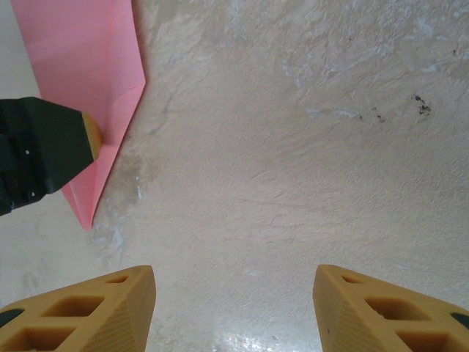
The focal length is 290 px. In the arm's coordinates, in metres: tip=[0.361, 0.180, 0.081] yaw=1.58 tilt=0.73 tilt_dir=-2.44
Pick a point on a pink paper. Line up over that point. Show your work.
Pink paper: pixel (82, 47)
Spot straight below the gripper: (300, 245)
Offset right in the picture ~ -0.195 m
Offset up in the picture ~ 0.159 m
Picture right, in the arm's axes = (cos(yaw), sin(yaw)) = (cos(1.58), sin(1.58)) = (-0.009, 1.000)
Picture up, in the arm's axes = (-sin(yaw), cos(yaw)) = (-1.000, -0.009)
Move = offset right * picture right + offset up * picture up = -0.195 * (-0.009, 1.000) + 0.159 * (-1.000, -0.009) = (-0.157, -0.196) m
Goal = tip + move = (0.361, 0.180) + (-0.157, -0.196) = (0.204, -0.016) m
Length of the move = sqrt((-0.157)**2 + (-0.196)**2) = 0.251 m
Lined up before the move (within 0.02 m)? 0.251 >= 0.02, so no
